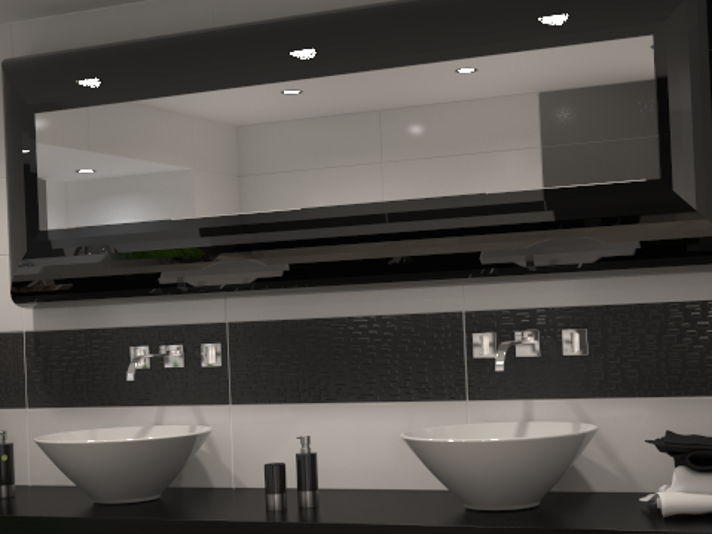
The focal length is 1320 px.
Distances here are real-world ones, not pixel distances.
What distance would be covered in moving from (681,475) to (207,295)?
1.74 meters

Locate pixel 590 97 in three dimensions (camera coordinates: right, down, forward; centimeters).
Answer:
(65, -47, 365)

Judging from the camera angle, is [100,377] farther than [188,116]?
Yes

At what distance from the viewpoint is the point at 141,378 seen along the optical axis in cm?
461

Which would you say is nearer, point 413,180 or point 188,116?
point 413,180

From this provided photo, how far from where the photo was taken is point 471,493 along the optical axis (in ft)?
11.7

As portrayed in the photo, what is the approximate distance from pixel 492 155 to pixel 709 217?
645 millimetres

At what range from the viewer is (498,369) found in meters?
3.76

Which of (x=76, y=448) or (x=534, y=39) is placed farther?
(x=76, y=448)

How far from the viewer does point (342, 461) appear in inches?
168

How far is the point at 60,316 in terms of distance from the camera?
15.6 feet

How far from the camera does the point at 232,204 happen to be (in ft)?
13.6

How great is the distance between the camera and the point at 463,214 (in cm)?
382

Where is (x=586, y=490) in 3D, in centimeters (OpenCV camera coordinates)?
(69, 67, 390)

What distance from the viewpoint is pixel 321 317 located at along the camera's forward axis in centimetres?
431

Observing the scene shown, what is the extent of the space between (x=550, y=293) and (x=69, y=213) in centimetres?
163

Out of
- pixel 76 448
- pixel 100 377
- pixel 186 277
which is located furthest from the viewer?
pixel 100 377

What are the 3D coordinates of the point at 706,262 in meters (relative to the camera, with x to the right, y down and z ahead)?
(0.98, -0.01, 3.62)

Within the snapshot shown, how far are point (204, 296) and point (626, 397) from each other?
144 cm

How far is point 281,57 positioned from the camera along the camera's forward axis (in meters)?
4.10

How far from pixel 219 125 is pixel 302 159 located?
320 millimetres

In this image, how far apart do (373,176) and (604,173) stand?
2.32 feet

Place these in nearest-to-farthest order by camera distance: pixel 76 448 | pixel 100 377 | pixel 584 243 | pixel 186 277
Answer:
pixel 584 243
pixel 76 448
pixel 186 277
pixel 100 377
